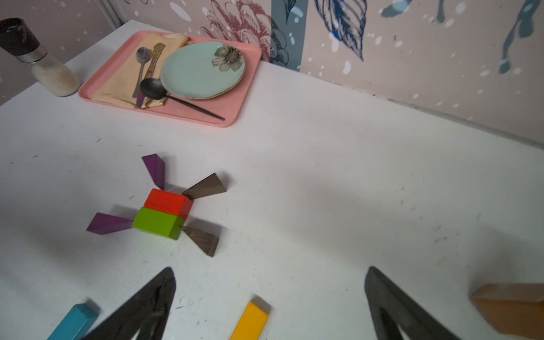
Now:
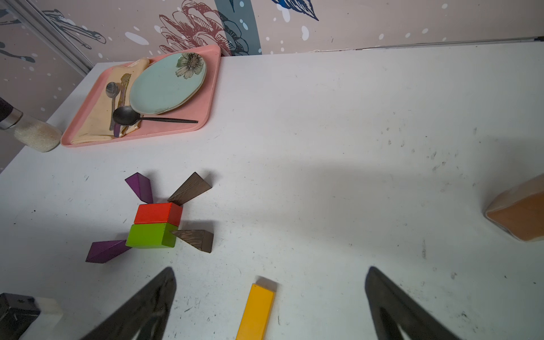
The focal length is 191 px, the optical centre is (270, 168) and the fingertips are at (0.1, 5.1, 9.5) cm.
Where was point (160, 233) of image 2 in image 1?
[169, 225]
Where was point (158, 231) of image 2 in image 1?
[167, 222]
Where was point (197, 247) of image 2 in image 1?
[202, 249]
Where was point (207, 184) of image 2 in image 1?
[223, 187]
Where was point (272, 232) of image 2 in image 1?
[276, 254]
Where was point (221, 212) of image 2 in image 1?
[231, 220]
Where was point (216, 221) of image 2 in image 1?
[224, 227]
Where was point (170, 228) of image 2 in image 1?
[179, 222]
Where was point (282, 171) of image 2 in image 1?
[297, 196]
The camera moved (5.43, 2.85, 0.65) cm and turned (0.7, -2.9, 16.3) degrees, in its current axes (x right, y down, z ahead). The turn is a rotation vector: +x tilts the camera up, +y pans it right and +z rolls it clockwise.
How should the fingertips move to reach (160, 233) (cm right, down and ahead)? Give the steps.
Match in image 1: (169, 225)
Lens distortion: small
Without the rotation = (169, 225) rotated by (-0.7, 2.9, -16.3) degrees = (200, 250)
Shift in x = 200 - 160 = 40 px
Pixels from centre = 200 - 270 = -70 px
Depth = (focal length * move right - pixels from centre * move ahead) / shift = (191 * 5.43 - (-70) * 0.65) / 40 = (1037.13 - (-45.5)) / 40 = 1082.63 / 40 = 27.1 cm
Right of the camera ≈ -15.6 cm
Down from the camera ≈ 8.7 cm
Offset = (right, down, depth) - fingertips = (-15.6, 8.7, 27.1) - (0.1, 5.1, 9.5) = (-15.7, 3.6, 17.6) cm
Between the fingers? no
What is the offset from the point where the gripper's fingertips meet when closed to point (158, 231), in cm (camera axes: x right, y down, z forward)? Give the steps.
Match in image 1: (167, 222)
Lens distortion: small
Without the rotation = (167, 222) rotated by (-0.7, 2.9, -16.3) degrees = (198, 248)
Shift in x = 198 - 158 = 40 px
Pixels from centre = 198 - 270 = -72 px
Depth = (focal length * move right - pixels from centre * move ahead) / shift = (191 * 5.43 - (-72) * 0.65) / 40 = (1037.13 - (-46.8)) / 40 = 1083.93 / 40 = 27.1 cm
Right of the camera ≈ -15.8 cm
Down from the camera ≈ 8.4 cm
Offset = (right, down, depth) - fingertips = (-15.8, 8.4, 27.1) - (0.1, 5.1, 9.5) = (-15.9, 3.3, 17.6) cm
Between the fingers? no
